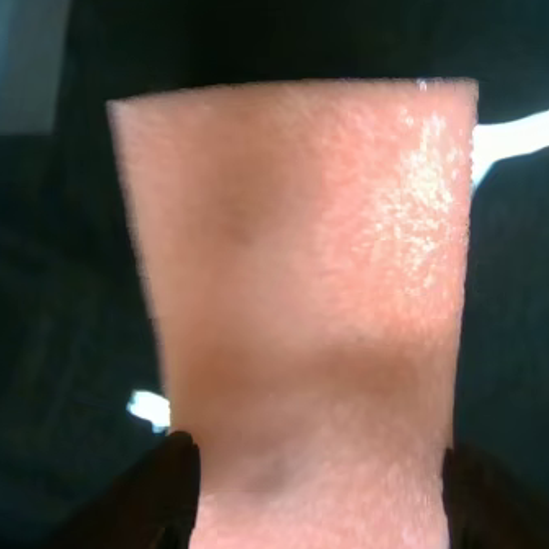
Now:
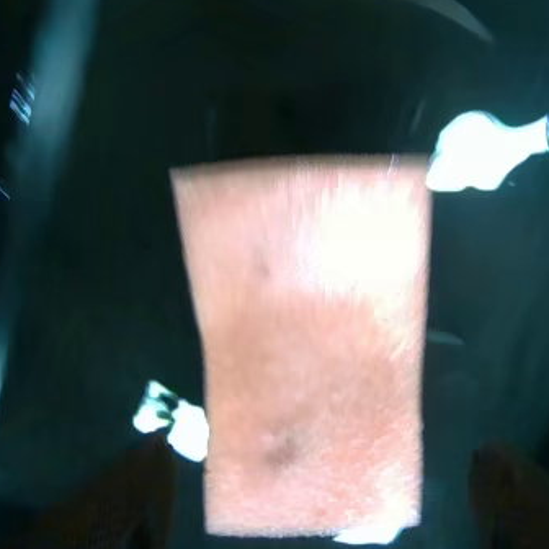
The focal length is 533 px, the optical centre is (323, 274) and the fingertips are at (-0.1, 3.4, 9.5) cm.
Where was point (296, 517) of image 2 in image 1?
out of view
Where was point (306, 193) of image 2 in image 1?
[298, 130]
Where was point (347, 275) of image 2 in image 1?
[355, 243]
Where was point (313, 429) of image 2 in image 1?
[309, 450]
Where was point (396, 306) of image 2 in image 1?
[423, 287]
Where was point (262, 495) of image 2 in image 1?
[241, 533]
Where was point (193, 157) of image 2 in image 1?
[146, 89]
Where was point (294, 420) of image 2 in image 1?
[284, 438]
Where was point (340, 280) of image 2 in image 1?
[346, 250]
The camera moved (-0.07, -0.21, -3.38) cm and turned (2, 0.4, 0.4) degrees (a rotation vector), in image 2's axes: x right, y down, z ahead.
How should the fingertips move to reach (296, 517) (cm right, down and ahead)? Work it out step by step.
In image 1: out of view, so can't triangulate
Estimated depth ≈ 13.7 cm
Right of the camera = (x - centre x) · depth / focal length = (296 - 323) · 13.7 / 533 = -0.7 cm
Down from the camera = (y - centre y) · depth / focal length = (517 - 274) · 13.7 / 533 = 6.2 cm
Offset = (right, down, depth) - fingertips = (-0.7, 6.2, 13.7) - (-0.1, 3.4, 9.5) = (-0.6, 2.8, 4.2) cm
If I closed now, would that point be between the fingertips? no
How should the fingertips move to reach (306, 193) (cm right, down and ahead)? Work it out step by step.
In image 1: (298, 130)
Lens distortion: small
With the camera's turn undone = (298, 130) rotated by (-2, -0.4, -0.4) degrees = (294, 150)
Parallax in y = 150 - 193 = -43 px
Pixels from centre = 150 - 274 = -124 px
Depth = (focal length · move down - pixels from centre · move ahead) / parallax = (533 · (-0.21) - (-124) · (-3.38)) / (-43) = (-111.93 - 419.12) / (-43) = -531.05 / (-43) = 12.3 cm
Right of the camera = (x - centre x) · depth / focal length = (306 - 323) · 12.3 / 533 = -0.4 cm
Down from the camera = (y - centre y) · depth / focal length = (193 - 274) · 12.3 / 533 = -1.9 cm
Offset = (right, down, depth) - fingertips = (-0.4, -1.9, 12.3) - (-0.1, 3.4, 9.5) = (-0.3, -5.3, 2.8) cm
If I closed now, would that point be between the fingertips? no
